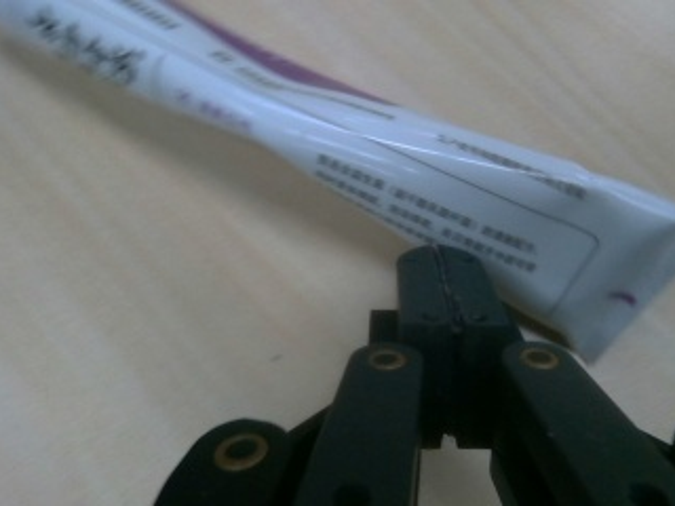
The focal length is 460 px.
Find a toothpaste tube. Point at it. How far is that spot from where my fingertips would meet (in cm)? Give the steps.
Where the fingertips would meet: pixel (427, 279), depth ≈ 11.2 cm
Toothpaste tube: pixel (583, 241), depth ≈ 9.0 cm
Forward = object depth − fingertip depth = 9.0 − 11.2 = -2.2 cm
Right of the fingertips ≈ 2.9 cm
Down from the fingertips ≈ -0.9 cm
Straight-line distance = √(forward² + right² + down²) = √((-2.2)² + 2.9² + (-0.9)²) = 3.7 cm
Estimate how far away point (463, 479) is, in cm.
11.7
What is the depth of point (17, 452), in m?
0.12
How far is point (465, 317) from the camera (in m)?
0.08
